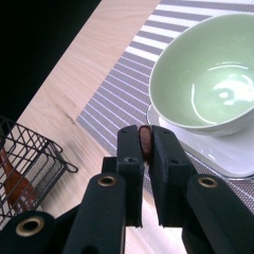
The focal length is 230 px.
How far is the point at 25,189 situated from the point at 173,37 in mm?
315

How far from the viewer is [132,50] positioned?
1.311 ft

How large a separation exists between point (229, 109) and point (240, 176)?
72mm

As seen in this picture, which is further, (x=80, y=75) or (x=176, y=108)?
(x=80, y=75)

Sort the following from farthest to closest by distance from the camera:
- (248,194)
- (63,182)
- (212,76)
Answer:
(63,182)
(212,76)
(248,194)

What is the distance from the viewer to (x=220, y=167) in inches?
9.24

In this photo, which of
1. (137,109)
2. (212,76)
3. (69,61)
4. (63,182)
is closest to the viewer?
(212,76)

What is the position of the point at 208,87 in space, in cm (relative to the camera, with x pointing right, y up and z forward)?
(9.3, 4.6, 26.7)

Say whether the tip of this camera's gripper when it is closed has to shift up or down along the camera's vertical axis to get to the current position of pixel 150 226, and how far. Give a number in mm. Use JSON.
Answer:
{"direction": "down", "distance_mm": 104}

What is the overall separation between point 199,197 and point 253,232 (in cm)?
1.5

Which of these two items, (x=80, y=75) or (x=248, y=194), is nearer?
(x=248, y=194)

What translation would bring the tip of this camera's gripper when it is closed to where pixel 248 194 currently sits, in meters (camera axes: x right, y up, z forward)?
(0.106, -0.055, 0.102)

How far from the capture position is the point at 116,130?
1.134ft

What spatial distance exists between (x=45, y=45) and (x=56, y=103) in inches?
21.16

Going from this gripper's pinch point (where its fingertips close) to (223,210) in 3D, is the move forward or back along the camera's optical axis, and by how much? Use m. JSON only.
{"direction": "back", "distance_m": 0.056}

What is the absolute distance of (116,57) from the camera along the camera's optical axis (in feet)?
1.38

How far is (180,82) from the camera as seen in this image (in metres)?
0.27

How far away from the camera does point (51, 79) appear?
537 millimetres

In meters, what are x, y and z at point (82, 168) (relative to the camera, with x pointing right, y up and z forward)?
(-0.070, -0.065, 0.355)

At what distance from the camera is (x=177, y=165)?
0.242 ft

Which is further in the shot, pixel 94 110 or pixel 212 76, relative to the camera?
pixel 94 110

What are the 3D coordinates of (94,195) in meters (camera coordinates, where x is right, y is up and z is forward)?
(-0.009, -0.019, 0.063)

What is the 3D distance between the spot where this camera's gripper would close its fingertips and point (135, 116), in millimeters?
222

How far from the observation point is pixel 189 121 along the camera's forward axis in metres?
0.25

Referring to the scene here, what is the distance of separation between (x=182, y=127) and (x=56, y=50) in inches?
33.99

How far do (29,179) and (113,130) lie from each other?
20.5 cm

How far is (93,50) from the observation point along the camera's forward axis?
18.79 inches
